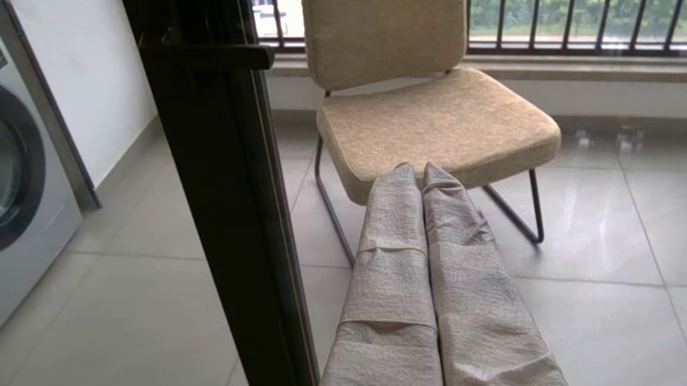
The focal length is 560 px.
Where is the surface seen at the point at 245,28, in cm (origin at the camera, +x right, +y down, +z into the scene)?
(-9.6, -16.1, 55.9)

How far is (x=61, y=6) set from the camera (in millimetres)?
1815

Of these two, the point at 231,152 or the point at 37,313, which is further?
the point at 37,313

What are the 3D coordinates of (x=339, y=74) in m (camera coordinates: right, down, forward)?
(-0.007, -0.355, 1.703)

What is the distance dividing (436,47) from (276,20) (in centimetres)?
74.7

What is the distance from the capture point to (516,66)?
6.468ft

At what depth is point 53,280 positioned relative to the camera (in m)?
1.742

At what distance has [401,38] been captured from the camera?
1.700m

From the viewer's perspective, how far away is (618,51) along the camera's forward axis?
1.953m

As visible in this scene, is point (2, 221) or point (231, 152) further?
point (2, 221)

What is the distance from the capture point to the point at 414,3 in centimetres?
165.9

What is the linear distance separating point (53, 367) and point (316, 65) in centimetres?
111.6

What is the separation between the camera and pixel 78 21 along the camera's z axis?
1897 millimetres

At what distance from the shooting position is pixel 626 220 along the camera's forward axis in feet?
5.521

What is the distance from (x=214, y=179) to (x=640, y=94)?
1.828 meters

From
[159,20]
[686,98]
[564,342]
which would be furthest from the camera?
[686,98]

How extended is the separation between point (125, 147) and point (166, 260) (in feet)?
2.011

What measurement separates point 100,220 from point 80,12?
2.282 feet

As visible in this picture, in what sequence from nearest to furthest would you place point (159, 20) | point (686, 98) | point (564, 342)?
point (159, 20)
point (564, 342)
point (686, 98)

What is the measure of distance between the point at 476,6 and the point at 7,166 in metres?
1.582

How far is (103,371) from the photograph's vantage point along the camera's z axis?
1459 mm

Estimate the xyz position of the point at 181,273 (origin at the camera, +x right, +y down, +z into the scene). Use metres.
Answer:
(-0.496, 0.255, 1.718)
